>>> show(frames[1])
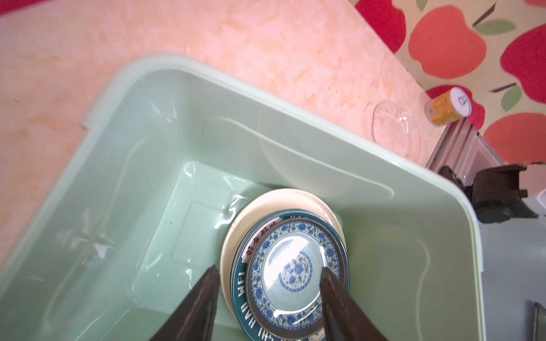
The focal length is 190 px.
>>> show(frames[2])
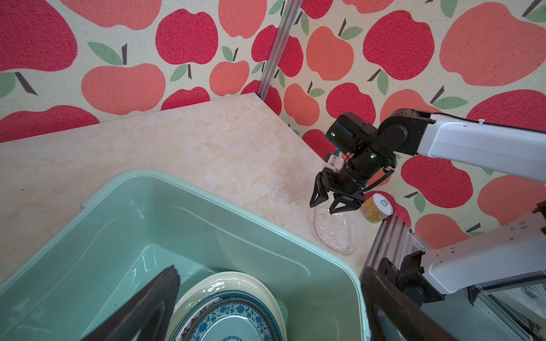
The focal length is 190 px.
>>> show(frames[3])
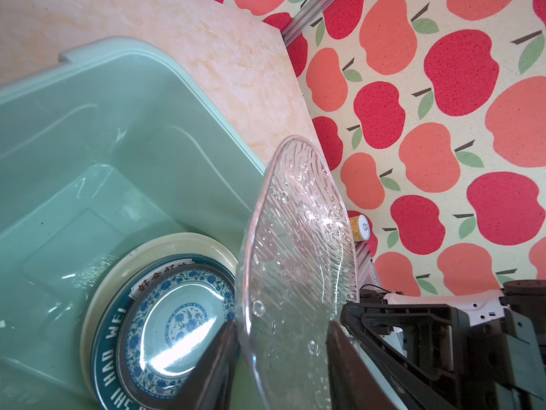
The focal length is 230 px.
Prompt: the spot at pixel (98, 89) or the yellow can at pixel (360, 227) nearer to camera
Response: spot at pixel (98, 89)

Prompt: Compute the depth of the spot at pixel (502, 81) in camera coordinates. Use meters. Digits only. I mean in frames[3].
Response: 0.504

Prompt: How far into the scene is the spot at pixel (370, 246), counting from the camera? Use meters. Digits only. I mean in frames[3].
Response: 0.820

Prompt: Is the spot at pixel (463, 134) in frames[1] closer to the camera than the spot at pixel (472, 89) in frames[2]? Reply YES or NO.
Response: NO

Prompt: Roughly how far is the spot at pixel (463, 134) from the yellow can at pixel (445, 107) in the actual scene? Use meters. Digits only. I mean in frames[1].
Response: 0.145

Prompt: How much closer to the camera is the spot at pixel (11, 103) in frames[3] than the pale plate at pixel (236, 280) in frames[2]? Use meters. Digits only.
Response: 0.221

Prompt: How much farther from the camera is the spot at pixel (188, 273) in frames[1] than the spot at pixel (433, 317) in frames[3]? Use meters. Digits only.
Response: 0.103

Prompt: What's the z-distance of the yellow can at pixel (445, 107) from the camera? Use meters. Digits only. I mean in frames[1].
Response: 0.482

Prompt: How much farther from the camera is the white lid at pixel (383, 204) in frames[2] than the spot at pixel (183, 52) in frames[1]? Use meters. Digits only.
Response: 0.270

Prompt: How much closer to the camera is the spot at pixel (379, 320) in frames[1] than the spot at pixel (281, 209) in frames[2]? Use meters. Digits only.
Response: 0.267

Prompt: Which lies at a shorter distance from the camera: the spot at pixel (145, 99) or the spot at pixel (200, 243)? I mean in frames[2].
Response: spot at pixel (200, 243)

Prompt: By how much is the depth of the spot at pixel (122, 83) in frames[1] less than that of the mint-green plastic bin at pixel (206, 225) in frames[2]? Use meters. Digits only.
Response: 0.164

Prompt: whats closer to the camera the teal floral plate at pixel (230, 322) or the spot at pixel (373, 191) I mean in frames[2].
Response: teal floral plate at pixel (230, 322)

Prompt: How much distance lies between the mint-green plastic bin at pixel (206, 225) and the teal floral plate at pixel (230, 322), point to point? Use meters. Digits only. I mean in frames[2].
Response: 0.150

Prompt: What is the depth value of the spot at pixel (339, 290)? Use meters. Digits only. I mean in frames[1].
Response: 0.075

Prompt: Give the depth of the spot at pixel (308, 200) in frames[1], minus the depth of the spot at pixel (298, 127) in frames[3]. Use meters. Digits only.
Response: -0.367

